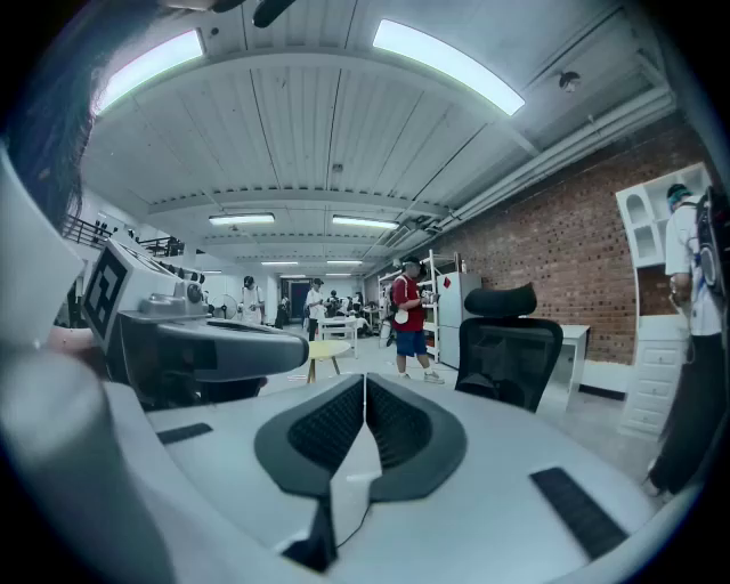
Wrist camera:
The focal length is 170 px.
### At what distance from the camera does the spot at [435, 163] appear? I need it in meters.
1.88

### At what distance from the camera does the spot at [378, 212] appear? I need it in meters.
3.19

### At what distance from the camera does the spot at [353, 278] appear? I need it in meters.
5.59

### At what distance from the camera does the spot at [473, 333] appear? I need it in meters.
0.81

